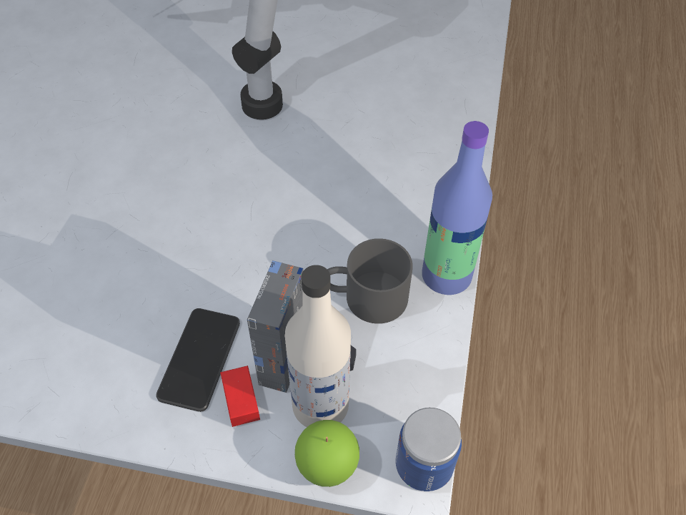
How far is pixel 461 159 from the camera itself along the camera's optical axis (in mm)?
956

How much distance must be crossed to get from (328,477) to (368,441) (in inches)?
3.93

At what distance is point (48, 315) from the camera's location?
1.12m

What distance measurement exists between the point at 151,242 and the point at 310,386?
0.42m

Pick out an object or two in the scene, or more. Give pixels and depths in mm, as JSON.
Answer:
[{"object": "box", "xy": [273, 322], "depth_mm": 916}, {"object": "bottle", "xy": [458, 217], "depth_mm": 1001}]

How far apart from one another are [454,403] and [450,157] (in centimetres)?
45.2

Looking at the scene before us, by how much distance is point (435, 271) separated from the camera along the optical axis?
1113mm

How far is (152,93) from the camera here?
4.579 ft

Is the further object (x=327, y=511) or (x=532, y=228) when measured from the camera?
(x=532, y=228)

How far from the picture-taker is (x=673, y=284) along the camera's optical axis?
2.20 meters

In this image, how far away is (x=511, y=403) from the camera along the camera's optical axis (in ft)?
6.49

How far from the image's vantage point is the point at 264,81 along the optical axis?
1.31 meters

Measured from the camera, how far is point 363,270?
115.4 centimetres

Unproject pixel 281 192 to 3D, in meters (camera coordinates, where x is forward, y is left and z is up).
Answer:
(1.262, 0.100, 0.106)

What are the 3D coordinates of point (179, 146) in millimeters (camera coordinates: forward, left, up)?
(1319, 279, 188)

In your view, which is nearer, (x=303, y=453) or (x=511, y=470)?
(x=303, y=453)

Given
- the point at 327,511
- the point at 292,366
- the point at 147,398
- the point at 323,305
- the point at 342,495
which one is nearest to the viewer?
the point at 323,305

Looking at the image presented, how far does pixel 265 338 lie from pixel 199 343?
179 mm
